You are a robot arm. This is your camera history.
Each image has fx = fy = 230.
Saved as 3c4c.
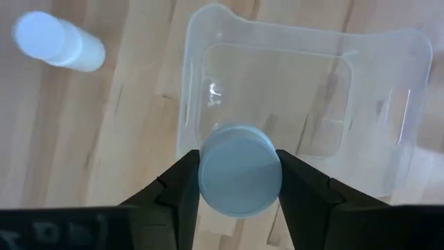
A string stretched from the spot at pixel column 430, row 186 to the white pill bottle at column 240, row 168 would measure 0.332 metres.
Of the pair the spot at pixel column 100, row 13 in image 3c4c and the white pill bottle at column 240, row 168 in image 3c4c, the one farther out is the spot at pixel column 100, row 13 in image 3c4c.
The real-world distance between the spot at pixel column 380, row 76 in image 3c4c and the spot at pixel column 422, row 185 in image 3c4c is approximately 0.151 metres.
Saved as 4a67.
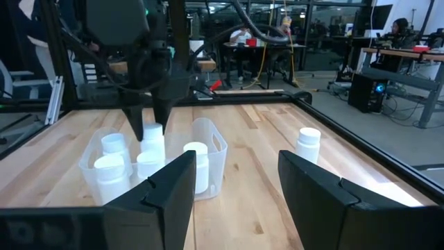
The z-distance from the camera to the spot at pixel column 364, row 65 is 3.417 metres.
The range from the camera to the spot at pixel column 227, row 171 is 0.410 metres.
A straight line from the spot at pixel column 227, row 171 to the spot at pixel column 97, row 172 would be 0.213 metres long.
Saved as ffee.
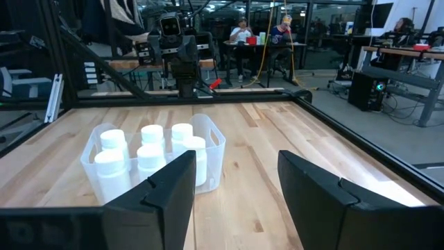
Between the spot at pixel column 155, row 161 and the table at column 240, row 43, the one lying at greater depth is the table at column 240, row 43.
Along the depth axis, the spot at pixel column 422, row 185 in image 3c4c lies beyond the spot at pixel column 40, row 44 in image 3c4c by 0.112 metres.
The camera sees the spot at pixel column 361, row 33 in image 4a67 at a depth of 3.431 metres.
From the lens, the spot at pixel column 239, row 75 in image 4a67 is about 4.678 metres away.
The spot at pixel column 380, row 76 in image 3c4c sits 0.265 metres from the camera.
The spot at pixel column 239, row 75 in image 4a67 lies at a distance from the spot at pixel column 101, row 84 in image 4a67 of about 4.535 metres.
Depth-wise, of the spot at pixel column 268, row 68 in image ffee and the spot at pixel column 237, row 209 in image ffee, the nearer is the spot at pixel column 237, row 209 in image ffee.
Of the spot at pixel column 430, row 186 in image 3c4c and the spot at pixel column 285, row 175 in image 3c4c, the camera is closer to the spot at pixel column 285, row 175 in image 3c4c.
